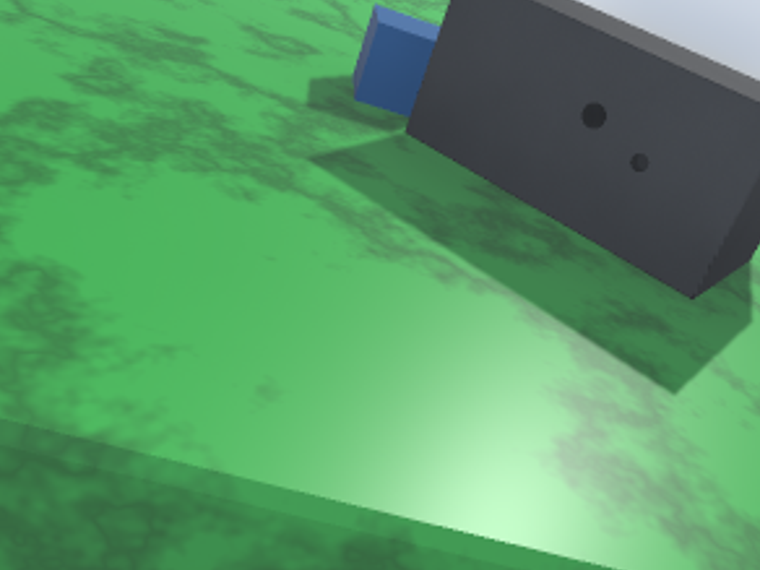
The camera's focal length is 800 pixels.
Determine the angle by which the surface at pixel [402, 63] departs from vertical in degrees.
0°.

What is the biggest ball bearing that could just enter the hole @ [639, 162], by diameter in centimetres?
0.5 centimeters.

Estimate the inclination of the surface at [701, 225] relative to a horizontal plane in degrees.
90°.

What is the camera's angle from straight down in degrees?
63°.

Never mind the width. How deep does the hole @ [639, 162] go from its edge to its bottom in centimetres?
0.5 centimeters.

